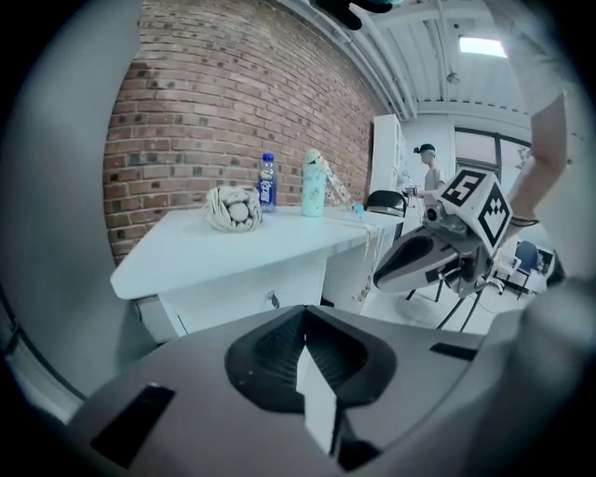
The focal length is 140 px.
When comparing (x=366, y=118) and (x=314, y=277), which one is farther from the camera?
(x=366, y=118)

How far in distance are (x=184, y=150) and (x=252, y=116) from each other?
0.376 m

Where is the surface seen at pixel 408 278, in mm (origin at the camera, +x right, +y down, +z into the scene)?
(123, 45, 135)

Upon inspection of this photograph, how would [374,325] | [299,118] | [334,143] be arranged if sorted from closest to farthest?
1. [374,325]
2. [299,118]
3. [334,143]

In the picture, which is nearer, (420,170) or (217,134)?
(217,134)

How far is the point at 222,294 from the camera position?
0.589ft

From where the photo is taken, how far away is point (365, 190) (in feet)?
5.268

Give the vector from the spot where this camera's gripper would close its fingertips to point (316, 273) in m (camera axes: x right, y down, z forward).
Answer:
(0.029, 0.030, 0.218)

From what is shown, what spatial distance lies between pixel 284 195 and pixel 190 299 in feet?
2.569

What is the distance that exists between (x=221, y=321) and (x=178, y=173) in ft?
2.007

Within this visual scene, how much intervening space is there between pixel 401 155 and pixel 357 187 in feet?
3.137

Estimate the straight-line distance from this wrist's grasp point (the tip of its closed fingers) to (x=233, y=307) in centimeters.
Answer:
15.6

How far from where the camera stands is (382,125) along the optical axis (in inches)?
48.70

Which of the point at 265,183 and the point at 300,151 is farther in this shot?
the point at 300,151

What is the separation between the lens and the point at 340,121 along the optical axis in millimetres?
997

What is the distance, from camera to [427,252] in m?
0.140

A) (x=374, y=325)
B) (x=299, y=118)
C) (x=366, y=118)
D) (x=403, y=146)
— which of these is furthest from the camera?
(x=403, y=146)

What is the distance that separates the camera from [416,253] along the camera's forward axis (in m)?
0.172

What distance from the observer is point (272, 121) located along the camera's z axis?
645 millimetres

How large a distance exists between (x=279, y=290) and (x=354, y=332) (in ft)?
0.688

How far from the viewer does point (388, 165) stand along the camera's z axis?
1312 millimetres

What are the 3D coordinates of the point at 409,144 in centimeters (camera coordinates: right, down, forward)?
(201.5, -174.3, 193.6)

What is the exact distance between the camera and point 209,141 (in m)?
0.485

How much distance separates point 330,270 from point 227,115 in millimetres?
1091

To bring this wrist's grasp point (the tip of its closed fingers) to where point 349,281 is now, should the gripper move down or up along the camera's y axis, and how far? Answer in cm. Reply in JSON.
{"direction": "down", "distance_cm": 23.1}

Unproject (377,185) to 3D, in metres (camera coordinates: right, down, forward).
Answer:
(0.885, -0.608, 1.448)

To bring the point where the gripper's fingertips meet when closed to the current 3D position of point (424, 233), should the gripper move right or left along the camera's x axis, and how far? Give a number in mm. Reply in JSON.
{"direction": "right", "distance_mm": 170}
